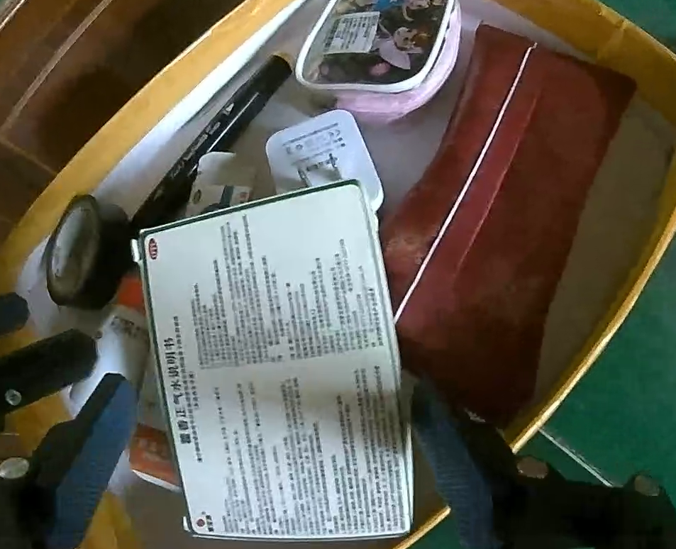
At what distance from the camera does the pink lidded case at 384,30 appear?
Depth: 7.2 in.
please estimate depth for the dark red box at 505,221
Roughly 5.9 in.
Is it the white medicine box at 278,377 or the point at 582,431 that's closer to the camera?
Looks like the white medicine box at 278,377.
